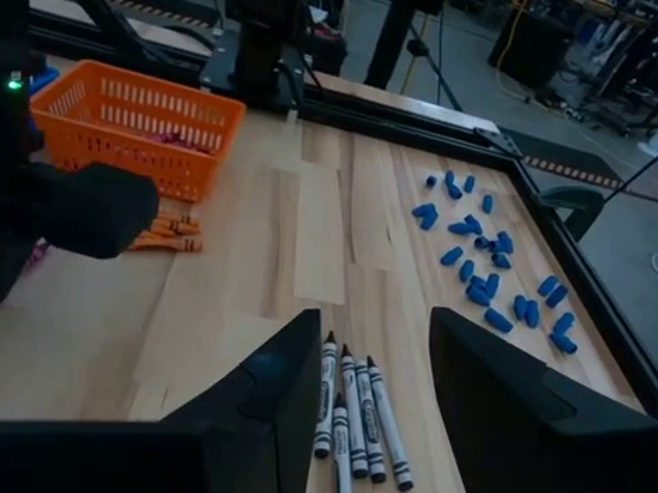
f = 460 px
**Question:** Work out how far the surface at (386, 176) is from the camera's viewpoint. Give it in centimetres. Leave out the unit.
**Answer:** 53.5

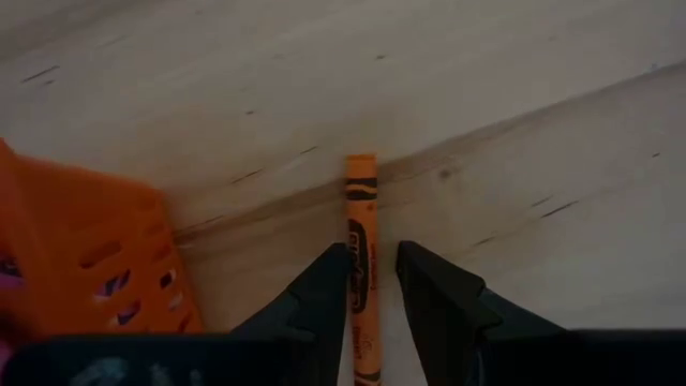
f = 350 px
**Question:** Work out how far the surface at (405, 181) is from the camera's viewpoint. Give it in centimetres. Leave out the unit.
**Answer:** 10.0

